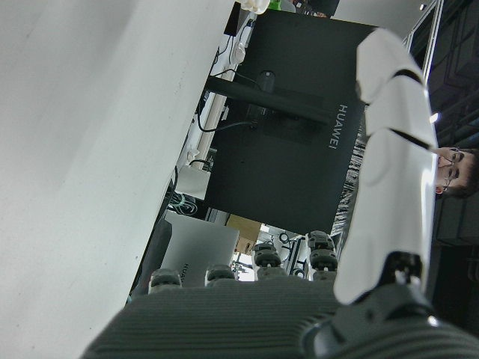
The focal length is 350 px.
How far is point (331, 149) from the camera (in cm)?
80.0
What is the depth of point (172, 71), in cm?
45.7
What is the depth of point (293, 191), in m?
0.81
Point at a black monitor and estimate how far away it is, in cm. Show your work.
Position in the image: (278, 175)
Edge pixels: (262, 222), (317, 18)
Size in the image = sqrt((317 - 262)**2 + (222 - 18)**2) = 211 px
Actual size ~ 51.7 cm
Distance from the camera = focal length * actual size / size in the image = 350 * 51.7 / 211 = 85.8 cm
